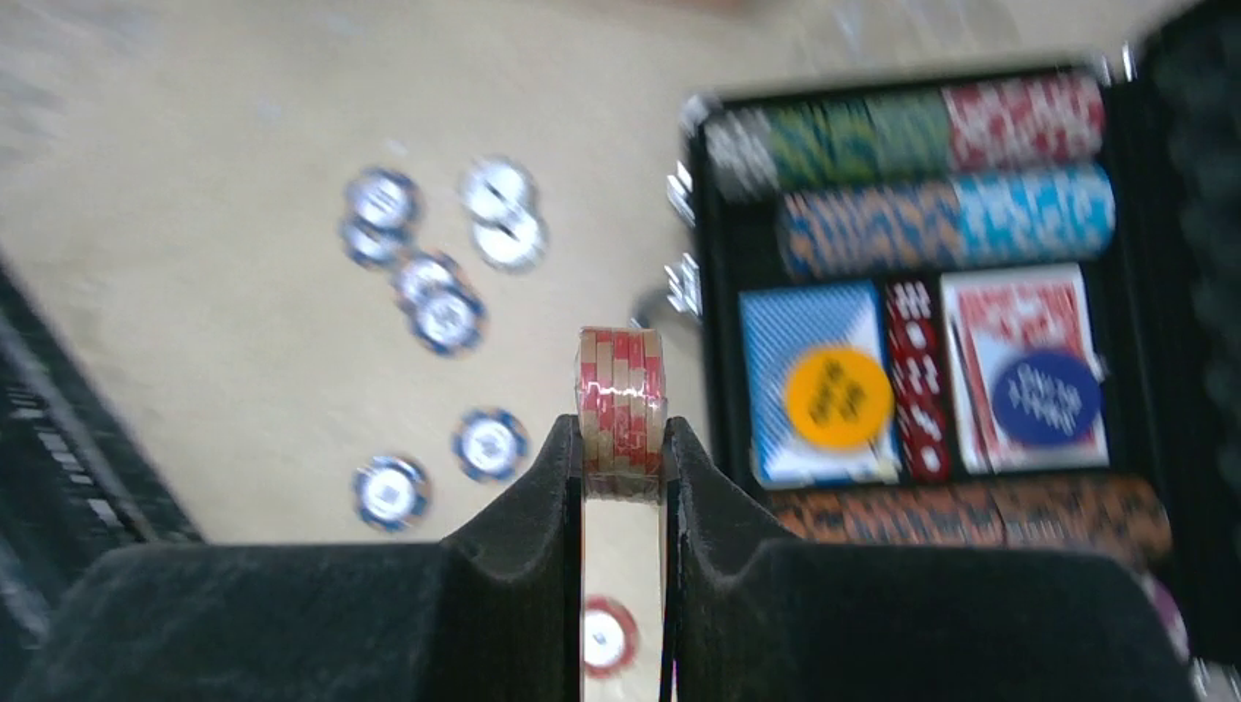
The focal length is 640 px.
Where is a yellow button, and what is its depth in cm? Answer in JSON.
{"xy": [837, 391], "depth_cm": 29.3}
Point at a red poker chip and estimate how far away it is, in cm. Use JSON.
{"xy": [609, 628], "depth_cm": 32.9}
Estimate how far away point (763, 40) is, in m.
0.35
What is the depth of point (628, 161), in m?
0.35
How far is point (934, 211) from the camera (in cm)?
28.9
